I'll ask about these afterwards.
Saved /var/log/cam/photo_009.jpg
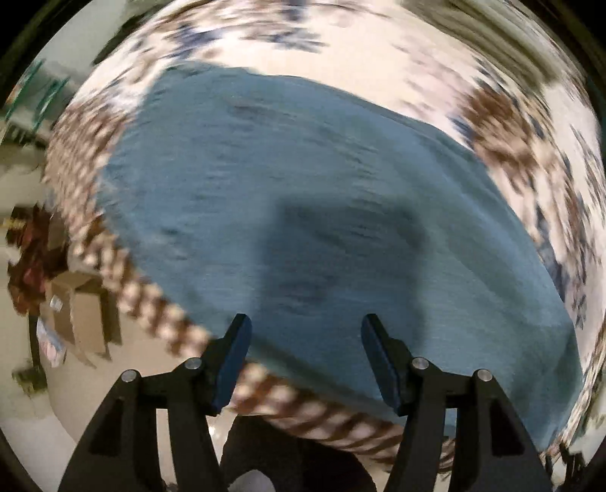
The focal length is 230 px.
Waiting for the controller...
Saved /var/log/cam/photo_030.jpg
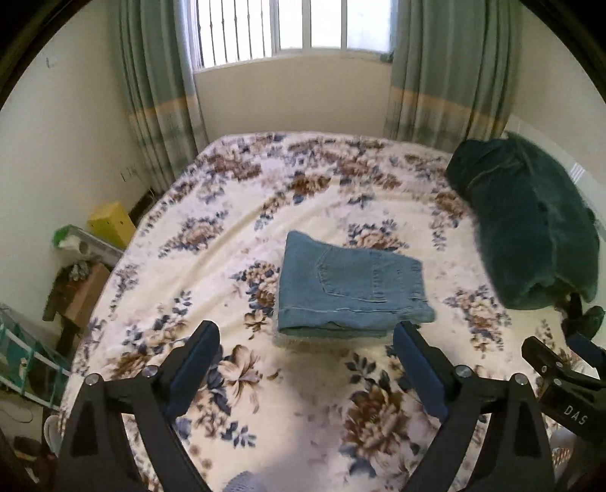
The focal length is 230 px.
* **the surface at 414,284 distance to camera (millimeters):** 463
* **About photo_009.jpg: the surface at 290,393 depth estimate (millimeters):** 165
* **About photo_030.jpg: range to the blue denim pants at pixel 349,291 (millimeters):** 440
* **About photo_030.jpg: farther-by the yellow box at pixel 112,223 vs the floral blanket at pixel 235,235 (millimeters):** 379
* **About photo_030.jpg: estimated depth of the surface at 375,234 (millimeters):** 685
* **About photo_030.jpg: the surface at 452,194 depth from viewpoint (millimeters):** 823
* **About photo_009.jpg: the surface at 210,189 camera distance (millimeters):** 167
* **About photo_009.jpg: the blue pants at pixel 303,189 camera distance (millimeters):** 168
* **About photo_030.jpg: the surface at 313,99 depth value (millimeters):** 1251
